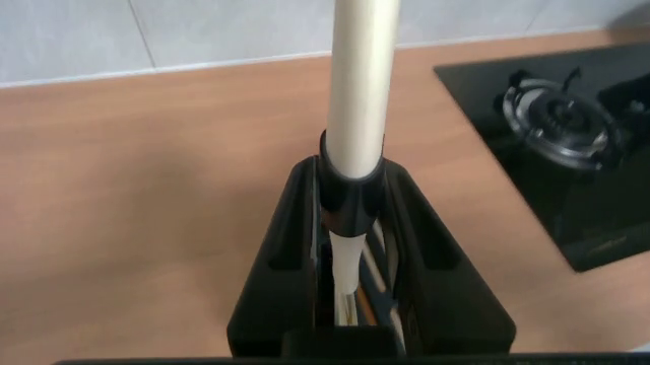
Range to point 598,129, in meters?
0.617 meters
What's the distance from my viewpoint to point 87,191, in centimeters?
42.5 centimeters
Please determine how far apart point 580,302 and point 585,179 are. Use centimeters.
21.3 centimeters
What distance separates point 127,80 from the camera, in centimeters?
53.7 centimeters
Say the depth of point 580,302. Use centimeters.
44.5 centimeters
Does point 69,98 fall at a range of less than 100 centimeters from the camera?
Yes
